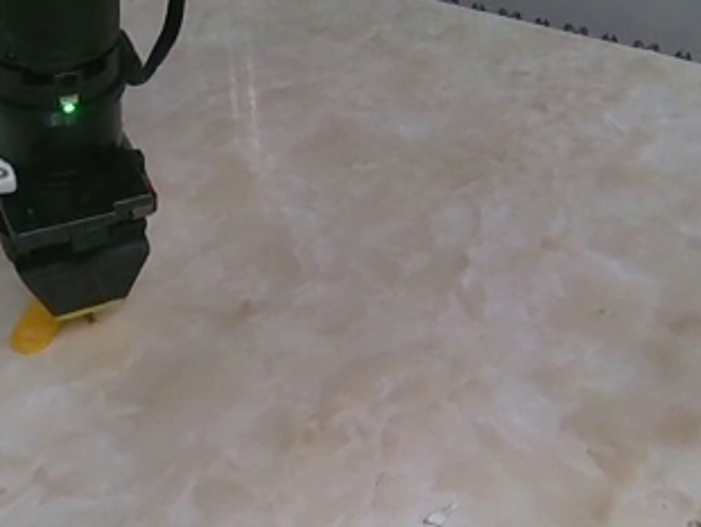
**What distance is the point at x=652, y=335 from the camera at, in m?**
0.436 m

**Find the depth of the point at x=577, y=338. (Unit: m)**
0.435 m

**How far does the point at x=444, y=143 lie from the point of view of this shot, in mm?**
575 mm

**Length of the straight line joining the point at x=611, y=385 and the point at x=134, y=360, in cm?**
22.2 cm

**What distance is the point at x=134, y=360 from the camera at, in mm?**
421 mm

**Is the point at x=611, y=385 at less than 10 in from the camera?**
no

